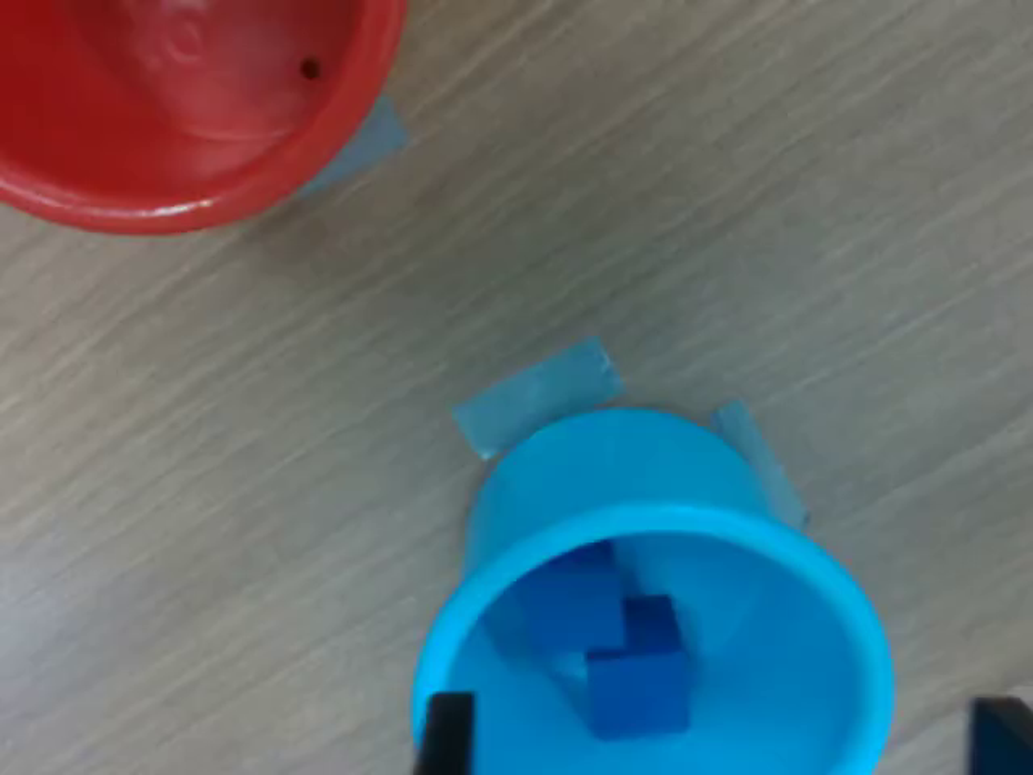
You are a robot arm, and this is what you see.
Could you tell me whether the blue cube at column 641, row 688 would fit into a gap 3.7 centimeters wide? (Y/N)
Y
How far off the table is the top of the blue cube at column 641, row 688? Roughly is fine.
3 centimeters
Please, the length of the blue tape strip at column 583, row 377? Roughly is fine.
4 centimeters
